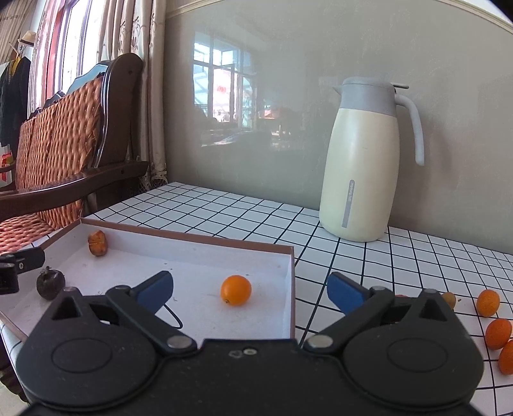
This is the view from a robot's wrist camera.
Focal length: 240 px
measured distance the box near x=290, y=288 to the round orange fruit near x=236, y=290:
6 cm
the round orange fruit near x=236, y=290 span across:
3 cm
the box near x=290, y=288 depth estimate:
21 cm
